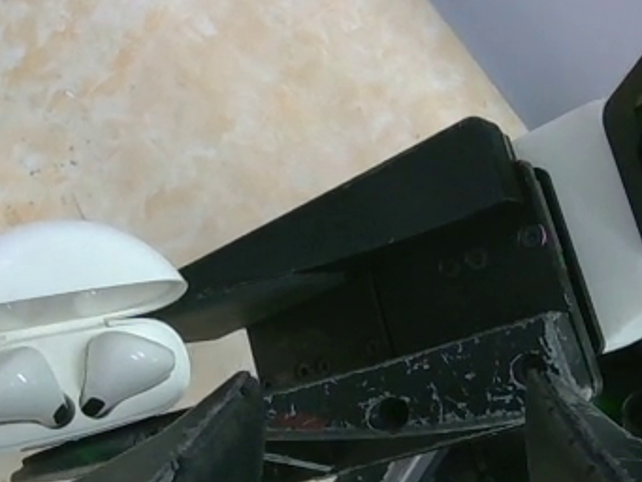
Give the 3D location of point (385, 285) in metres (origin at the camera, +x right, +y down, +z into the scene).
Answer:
(0.017, 0.012, 0.189)

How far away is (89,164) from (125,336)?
0.861ft

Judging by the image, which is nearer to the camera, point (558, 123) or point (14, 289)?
point (14, 289)

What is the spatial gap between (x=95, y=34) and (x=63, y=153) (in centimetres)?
7.8

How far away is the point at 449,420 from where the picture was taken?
157 mm

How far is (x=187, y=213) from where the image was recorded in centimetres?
41.2

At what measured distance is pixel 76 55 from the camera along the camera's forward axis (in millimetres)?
413

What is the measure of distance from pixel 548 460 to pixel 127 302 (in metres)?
0.085

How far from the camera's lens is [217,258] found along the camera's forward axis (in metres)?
0.171

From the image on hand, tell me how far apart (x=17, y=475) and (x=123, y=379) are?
0.112 ft

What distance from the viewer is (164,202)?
40.8cm

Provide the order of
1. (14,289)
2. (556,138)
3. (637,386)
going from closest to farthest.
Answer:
(14,289), (556,138), (637,386)

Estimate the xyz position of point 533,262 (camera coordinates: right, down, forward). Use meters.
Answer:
(0.049, 0.005, 0.167)

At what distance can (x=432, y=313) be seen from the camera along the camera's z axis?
182 mm

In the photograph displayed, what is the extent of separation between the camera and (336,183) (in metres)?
0.478

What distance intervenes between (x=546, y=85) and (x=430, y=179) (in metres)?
0.512

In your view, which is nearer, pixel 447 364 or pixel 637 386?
pixel 447 364

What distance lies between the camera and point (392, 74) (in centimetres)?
54.7

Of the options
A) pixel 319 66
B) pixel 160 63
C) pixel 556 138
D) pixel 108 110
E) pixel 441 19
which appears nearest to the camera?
pixel 556 138

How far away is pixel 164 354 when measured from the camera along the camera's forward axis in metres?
0.153

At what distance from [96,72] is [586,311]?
12.77 inches

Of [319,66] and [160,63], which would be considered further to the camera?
[319,66]

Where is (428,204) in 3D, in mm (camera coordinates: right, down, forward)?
(25, -8, 168)
